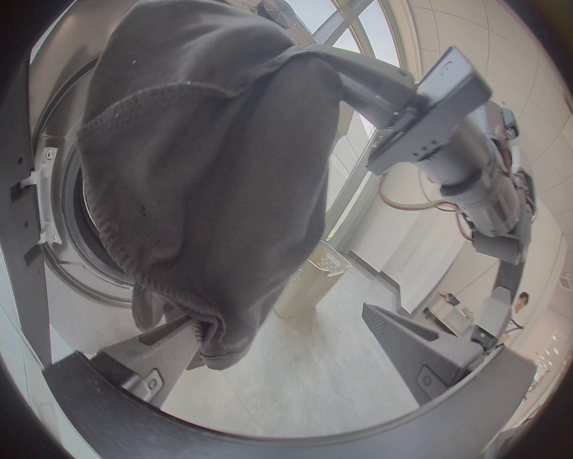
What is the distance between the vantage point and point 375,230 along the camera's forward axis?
2.12m

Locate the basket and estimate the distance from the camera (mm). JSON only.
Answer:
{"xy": [311, 278], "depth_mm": 604}

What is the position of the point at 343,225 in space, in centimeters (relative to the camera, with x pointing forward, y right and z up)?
(209.1, 80.2, 4.6)

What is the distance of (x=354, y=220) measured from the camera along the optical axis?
6.624 feet

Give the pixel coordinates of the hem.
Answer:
[221, 346]

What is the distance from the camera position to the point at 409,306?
1301 mm

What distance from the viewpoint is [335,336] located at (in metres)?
0.75

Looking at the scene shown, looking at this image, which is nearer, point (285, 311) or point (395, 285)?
point (285, 311)

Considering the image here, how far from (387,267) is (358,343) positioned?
1.90m

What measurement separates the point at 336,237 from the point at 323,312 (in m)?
1.41

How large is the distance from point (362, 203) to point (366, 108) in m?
2.13

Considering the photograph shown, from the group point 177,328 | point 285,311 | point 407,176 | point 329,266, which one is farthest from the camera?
point 407,176

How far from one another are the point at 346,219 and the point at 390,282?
1.35 m

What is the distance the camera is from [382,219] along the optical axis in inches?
80.50

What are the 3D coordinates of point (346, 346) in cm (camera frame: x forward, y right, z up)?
(70.5, 33.8, -65.5)

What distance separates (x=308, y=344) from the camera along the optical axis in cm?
63.1

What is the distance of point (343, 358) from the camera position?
0.62 m

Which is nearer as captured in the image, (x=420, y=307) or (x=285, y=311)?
(x=285, y=311)

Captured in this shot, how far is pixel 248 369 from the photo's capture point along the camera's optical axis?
0.41m
